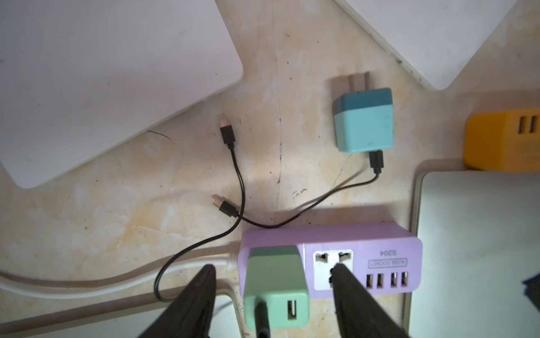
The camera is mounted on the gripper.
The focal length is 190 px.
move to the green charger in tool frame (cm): 0.2 to the right, 2.3 down and 0.9 forward
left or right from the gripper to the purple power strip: right
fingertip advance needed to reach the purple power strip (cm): 5.1
